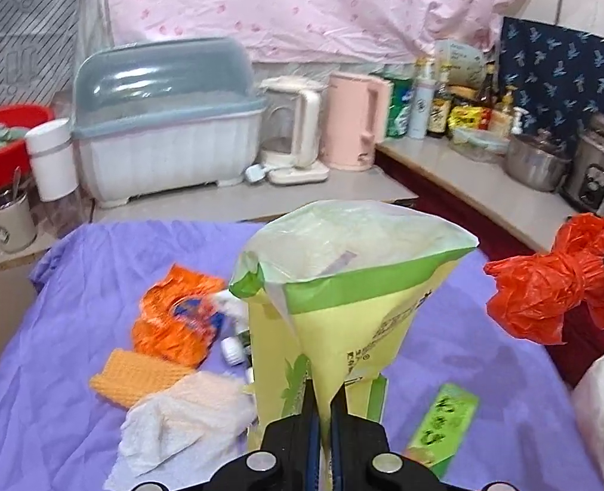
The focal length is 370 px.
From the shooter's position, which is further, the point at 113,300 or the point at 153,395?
the point at 113,300

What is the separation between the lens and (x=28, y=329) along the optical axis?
34.7 cm

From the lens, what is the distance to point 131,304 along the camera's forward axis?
406mm

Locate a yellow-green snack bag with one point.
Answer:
(354, 313)

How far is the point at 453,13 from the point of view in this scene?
97.7 cm

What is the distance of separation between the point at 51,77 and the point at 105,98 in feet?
0.771

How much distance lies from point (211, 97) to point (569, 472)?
0.819 metres

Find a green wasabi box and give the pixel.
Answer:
(444,426)

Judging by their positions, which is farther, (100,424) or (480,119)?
(480,119)

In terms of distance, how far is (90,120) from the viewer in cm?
57.7

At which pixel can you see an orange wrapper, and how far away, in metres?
(175, 313), 0.374 metres

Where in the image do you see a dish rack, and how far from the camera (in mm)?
(169,116), 614 mm

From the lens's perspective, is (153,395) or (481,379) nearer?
(153,395)

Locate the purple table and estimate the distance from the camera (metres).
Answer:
(43, 414), 0.265 metres

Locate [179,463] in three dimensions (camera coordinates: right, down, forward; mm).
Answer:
(-103, 171, 246)

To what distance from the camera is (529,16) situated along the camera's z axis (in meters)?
0.977

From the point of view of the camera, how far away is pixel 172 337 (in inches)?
13.49

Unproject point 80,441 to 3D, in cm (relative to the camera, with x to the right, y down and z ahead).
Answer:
(-20.4, 16.6, 25.1)

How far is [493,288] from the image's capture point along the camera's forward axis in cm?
50.1

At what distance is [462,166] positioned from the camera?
34.46 inches

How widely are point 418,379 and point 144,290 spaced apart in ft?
1.117

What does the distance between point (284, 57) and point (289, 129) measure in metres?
0.251
